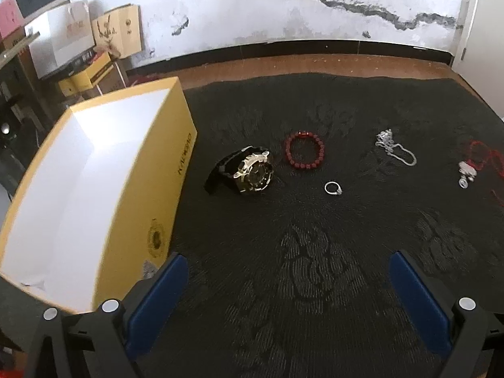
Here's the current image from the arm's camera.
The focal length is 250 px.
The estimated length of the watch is 0.08 m.
